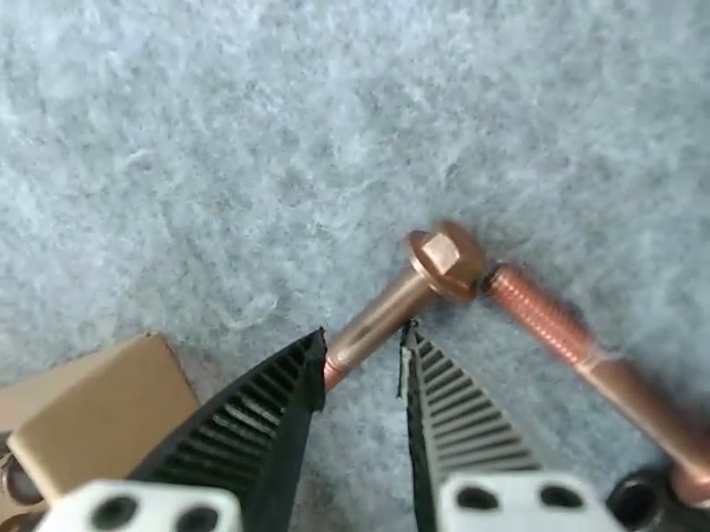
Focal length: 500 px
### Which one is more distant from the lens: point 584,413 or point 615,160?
Point 584,413

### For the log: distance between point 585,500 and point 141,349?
4.9 in

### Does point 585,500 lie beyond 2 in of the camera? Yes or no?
Yes

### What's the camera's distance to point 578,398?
5.0 in

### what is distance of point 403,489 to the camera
6.0 in

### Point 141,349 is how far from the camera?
5.9 in

